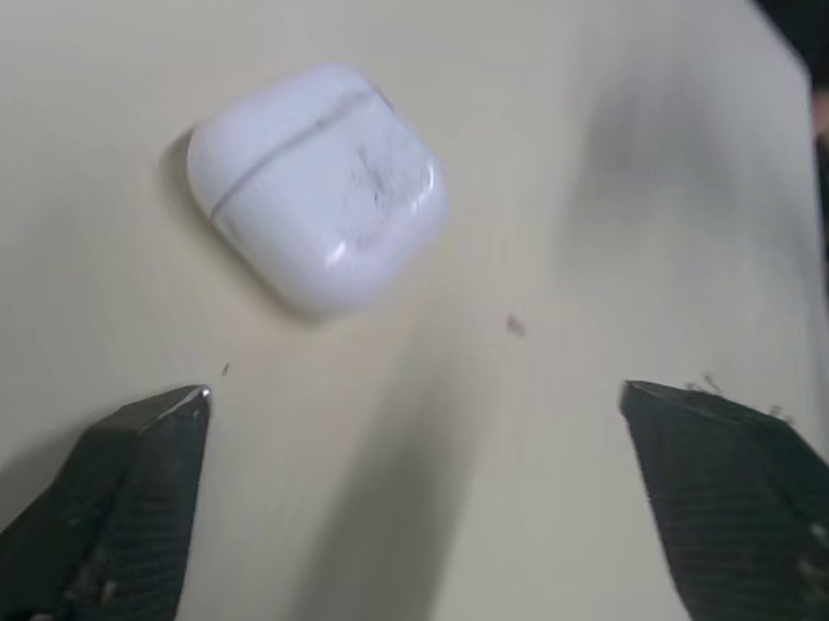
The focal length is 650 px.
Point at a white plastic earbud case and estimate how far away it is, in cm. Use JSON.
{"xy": [311, 177], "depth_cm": 11.0}
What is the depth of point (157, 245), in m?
0.109
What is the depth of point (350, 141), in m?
0.118
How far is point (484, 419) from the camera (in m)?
0.140
